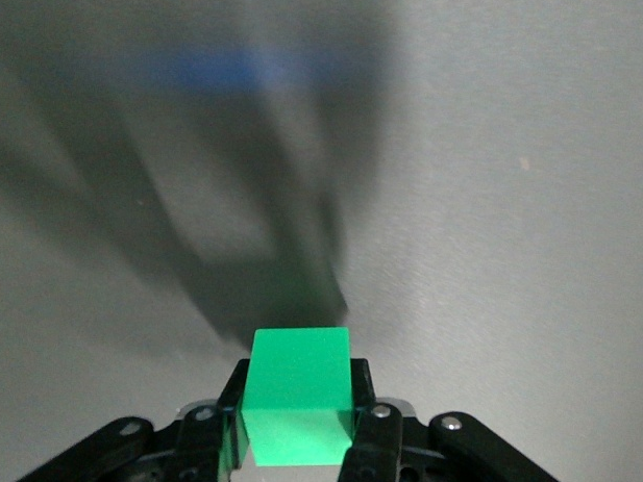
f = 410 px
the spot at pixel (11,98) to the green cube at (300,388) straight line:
11.4 cm
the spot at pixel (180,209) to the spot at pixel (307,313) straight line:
6.1 cm
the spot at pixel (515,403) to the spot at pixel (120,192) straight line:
19.7 cm
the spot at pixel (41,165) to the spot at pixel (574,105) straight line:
15.0 cm
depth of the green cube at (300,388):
13.2 cm
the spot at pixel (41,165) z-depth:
11.4 cm
